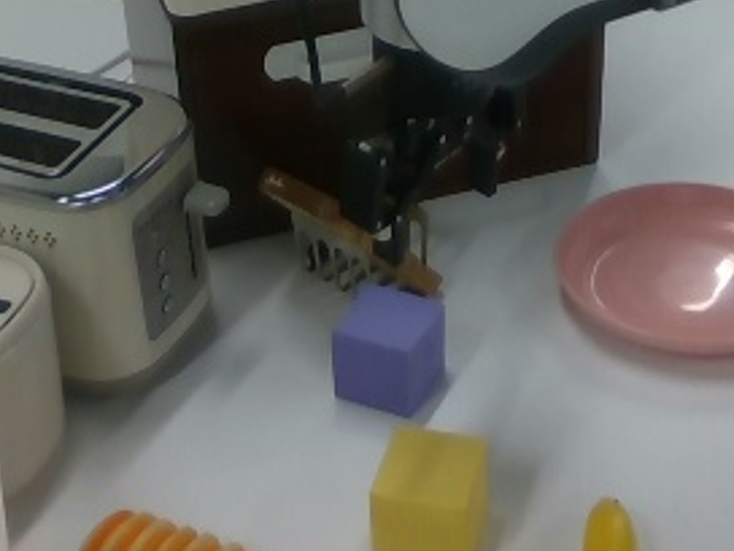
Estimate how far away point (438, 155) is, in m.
1.00
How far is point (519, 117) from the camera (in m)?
1.07
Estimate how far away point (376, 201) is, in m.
0.99
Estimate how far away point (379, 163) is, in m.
0.98
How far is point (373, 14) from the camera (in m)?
0.95
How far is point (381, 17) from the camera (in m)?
0.94
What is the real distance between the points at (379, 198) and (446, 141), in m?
0.06
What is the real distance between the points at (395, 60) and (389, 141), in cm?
5.2
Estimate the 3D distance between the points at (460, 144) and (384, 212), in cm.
7.1
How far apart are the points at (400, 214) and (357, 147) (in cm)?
6.0
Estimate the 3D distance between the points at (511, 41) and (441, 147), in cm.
22.9
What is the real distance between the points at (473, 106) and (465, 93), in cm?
1.4
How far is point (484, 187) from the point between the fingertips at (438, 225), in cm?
4.4
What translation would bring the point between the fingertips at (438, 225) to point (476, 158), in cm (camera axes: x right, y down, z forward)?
2.6, -4.4, 0.8
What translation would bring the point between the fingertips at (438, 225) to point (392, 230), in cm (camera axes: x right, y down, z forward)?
-3.5, 0.1, -4.9
